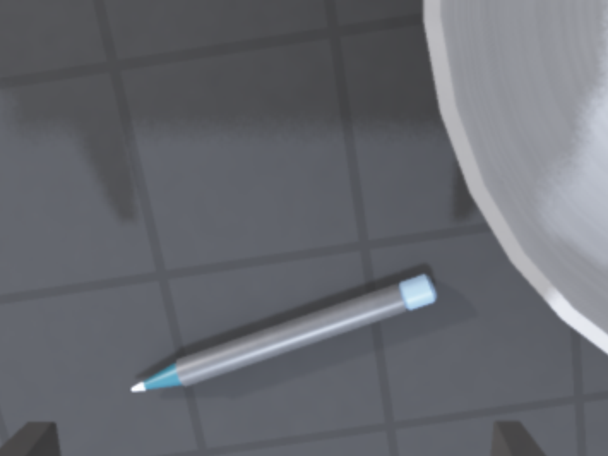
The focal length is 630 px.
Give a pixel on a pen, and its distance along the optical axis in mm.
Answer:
(295, 333), 174 mm

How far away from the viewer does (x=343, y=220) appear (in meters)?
0.173

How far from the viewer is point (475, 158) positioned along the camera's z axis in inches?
4.63

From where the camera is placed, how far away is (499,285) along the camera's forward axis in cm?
17.7

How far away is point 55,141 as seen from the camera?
171mm

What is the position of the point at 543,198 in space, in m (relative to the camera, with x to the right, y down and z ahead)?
(0.056, -0.007, 0.144)

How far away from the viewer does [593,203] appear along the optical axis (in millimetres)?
153

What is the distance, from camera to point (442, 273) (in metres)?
0.176

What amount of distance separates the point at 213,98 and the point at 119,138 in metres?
0.027

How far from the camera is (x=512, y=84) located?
14.5 cm

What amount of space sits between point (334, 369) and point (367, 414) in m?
0.018

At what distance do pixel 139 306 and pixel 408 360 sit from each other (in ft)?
0.259

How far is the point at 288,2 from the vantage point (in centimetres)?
16.0

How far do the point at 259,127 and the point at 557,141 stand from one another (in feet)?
0.248

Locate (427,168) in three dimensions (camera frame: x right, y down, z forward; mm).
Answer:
(33, -16, 169)
